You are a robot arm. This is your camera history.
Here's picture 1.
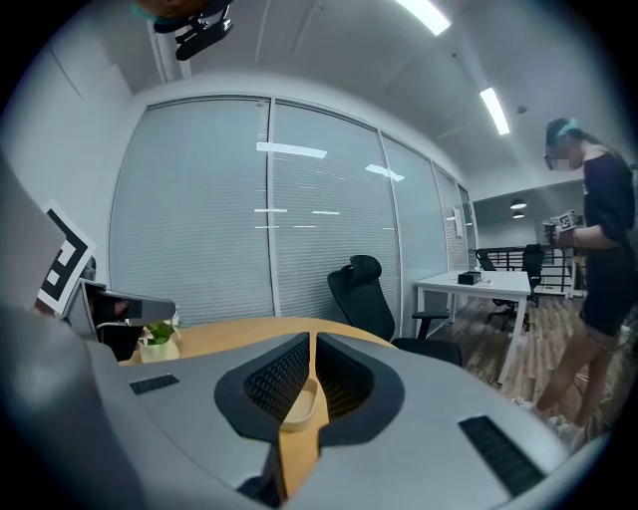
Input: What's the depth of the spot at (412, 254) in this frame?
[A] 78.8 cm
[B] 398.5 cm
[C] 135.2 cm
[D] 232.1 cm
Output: [C] 135.2 cm
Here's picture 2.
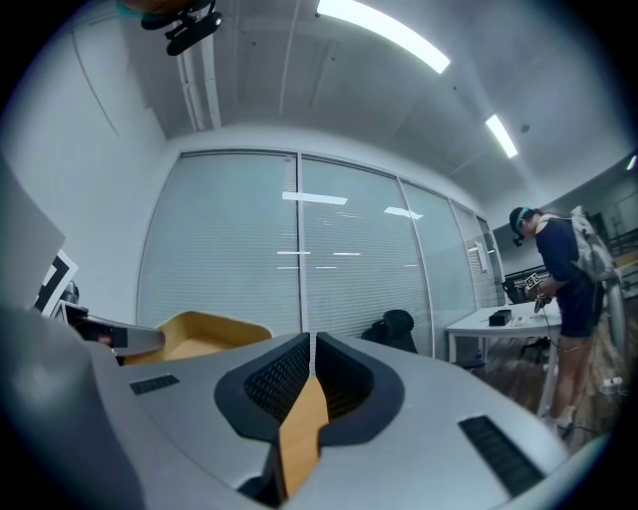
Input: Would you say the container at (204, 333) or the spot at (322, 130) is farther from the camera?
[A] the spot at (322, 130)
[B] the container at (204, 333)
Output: [A] the spot at (322, 130)
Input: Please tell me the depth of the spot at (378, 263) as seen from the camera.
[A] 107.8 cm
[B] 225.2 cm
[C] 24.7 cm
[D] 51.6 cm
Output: [A] 107.8 cm
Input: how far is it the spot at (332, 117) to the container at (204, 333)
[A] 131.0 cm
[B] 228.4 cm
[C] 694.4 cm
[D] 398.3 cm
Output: [B] 228.4 cm
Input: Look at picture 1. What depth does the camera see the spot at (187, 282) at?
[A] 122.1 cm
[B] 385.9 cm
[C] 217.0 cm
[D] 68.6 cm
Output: [D] 68.6 cm
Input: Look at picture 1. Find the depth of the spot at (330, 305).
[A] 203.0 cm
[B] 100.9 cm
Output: [B] 100.9 cm
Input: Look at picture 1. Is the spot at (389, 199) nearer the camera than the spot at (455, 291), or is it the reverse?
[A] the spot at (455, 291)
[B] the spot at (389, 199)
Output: [A] the spot at (455, 291)
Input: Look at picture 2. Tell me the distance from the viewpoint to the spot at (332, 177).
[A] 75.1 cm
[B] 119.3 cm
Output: [B] 119.3 cm
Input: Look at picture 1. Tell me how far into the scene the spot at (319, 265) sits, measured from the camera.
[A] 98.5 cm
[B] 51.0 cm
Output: [A] 98.5 cm
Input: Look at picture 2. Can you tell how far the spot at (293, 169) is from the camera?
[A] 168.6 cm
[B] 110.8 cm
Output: [B] 110.8 cm
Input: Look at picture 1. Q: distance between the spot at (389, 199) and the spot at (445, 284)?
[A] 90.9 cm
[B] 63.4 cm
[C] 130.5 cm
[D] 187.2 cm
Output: [A] 90.9 cm
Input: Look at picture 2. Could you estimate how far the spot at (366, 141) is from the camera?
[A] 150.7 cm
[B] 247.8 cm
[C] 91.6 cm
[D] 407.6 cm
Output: [A] 150.7 cm
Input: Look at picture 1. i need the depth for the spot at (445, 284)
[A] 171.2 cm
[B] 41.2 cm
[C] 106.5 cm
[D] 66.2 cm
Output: [C] 106.5 cm
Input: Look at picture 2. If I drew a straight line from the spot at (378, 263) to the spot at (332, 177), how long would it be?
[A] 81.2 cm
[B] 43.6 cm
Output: [A] 81.2 cm
